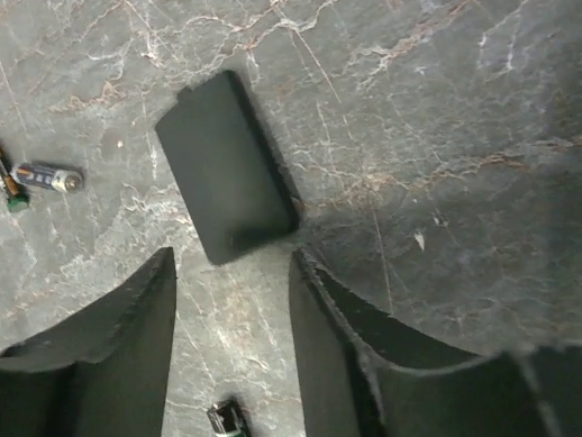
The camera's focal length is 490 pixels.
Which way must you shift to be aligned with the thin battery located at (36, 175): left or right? Left
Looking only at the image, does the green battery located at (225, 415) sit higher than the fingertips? No
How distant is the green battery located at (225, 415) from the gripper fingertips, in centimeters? ~6.3 centimetres
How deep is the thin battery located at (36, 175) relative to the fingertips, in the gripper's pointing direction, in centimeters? ~6.7 centimetres
